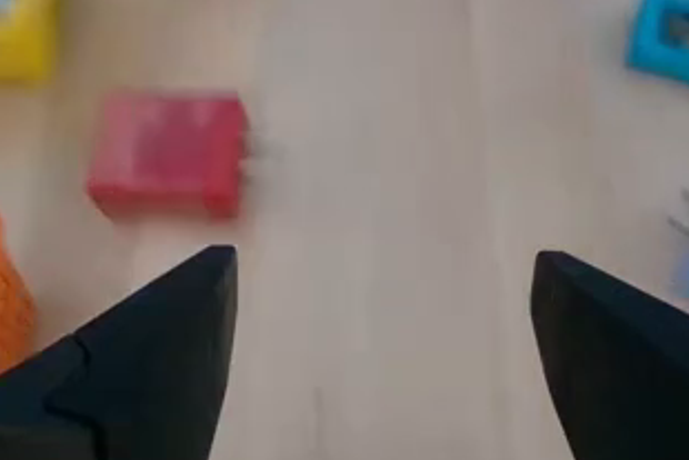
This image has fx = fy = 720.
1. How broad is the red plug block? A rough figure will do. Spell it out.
Two inches
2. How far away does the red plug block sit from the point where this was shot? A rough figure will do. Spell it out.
Eleven inches
